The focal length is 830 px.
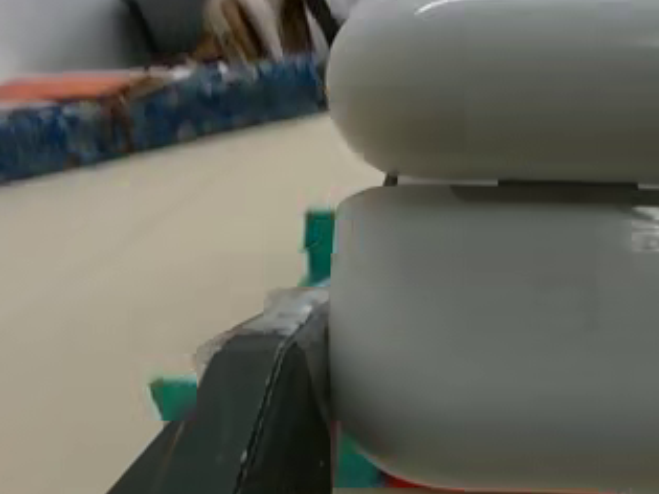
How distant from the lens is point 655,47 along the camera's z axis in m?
0.076

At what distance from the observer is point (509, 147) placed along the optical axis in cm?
8.2

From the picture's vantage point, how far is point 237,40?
1173 mm

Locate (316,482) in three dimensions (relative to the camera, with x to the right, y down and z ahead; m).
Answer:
(-0.001, 0.025, 0.087)

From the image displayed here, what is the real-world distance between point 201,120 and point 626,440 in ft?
2.369

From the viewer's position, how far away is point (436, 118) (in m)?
0.082

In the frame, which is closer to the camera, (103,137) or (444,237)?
(444,237)

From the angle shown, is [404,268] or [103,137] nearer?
[404,268]

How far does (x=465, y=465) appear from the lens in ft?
0.284

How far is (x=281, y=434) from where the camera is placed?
0.248 feet

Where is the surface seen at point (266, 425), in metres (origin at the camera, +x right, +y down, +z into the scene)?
(-0.005, 0.015, 0.072)

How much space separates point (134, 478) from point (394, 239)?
0.036 metres

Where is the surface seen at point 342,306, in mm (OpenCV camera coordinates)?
(1, 7, 92)

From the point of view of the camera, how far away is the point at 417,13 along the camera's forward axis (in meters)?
0.082

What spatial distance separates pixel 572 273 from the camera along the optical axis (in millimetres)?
83

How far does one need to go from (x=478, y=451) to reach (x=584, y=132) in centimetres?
3.5

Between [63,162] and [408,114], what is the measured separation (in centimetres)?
69.1

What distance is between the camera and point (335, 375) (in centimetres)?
9.2

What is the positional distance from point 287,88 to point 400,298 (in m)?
0.730

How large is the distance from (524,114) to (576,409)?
0.098ft
